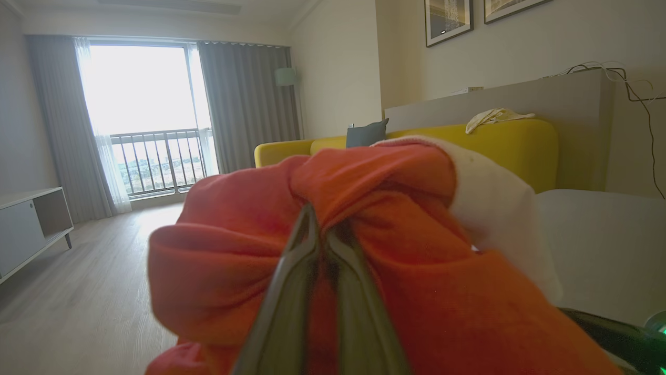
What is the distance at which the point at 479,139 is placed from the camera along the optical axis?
50.48 inches

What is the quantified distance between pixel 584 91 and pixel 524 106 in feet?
0.79

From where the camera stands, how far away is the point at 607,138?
1149 mm

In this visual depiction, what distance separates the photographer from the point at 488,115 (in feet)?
4.31

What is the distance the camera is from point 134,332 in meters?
0.96

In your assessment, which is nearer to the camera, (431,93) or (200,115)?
(431,93)

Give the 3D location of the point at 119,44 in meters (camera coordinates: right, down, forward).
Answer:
(-2.311, -1.542, 2.599)

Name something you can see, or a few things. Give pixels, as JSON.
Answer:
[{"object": "low white cabinet", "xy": [27, 224]}, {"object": "clothing", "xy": [444, 300]}]

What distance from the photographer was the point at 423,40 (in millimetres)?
1952

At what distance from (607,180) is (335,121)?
2.21 metres

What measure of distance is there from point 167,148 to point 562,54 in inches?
144.28

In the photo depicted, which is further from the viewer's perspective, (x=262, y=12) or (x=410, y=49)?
(x=262, y=12)

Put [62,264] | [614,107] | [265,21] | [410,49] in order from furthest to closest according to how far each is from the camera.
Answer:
1. [265,21]
2. [410,49]
3. [62,264]
4. [614,107]

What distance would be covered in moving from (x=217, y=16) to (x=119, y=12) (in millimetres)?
951

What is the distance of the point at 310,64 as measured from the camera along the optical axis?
3.01 m

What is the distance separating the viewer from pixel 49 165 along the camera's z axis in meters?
2.30

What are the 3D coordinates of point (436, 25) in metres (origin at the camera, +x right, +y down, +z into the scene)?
(0.761, -1.199, 1.839)

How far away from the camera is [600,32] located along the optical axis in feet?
3.69
